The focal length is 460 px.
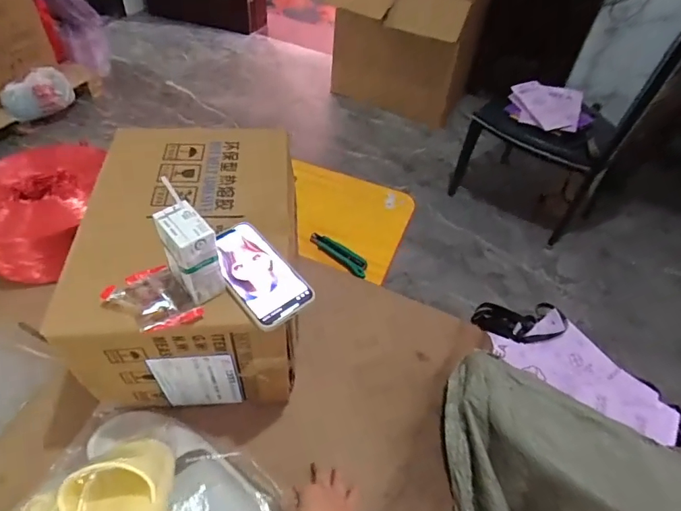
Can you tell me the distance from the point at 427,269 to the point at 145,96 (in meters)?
1.592

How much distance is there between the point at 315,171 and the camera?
112.5cm

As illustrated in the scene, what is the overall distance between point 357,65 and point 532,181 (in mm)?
933

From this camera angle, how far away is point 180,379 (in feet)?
2.018

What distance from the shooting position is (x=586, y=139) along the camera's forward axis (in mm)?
1453

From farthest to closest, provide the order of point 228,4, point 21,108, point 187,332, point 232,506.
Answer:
1. point 228,4
2. point 21,108
3. point 232,506
4. point 187,332

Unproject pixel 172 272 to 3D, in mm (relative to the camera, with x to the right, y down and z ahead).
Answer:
(-207, 20, 565)

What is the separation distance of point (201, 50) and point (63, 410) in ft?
7.193

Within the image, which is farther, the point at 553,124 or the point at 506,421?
the point at 553,124

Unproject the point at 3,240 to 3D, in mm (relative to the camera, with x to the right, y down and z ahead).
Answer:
(-577, -26, 785)

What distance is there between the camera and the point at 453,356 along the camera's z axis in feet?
2.546

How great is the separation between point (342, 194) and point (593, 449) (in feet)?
2.271

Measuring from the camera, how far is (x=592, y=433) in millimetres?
650

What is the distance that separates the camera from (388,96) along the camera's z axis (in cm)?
205.2

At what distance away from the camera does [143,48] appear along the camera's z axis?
2.391 meters

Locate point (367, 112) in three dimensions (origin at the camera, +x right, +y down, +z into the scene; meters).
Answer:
(0.128, -0.668, 2.152)

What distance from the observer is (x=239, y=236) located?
0.607 metres

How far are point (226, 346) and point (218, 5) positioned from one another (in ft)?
8.090

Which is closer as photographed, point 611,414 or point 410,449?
point 410,449

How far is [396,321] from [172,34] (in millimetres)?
2258

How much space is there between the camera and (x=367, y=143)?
7.176 ft

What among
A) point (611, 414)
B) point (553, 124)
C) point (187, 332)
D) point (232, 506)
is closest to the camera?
point (187, 332)

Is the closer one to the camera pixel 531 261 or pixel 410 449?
pixel 410 449
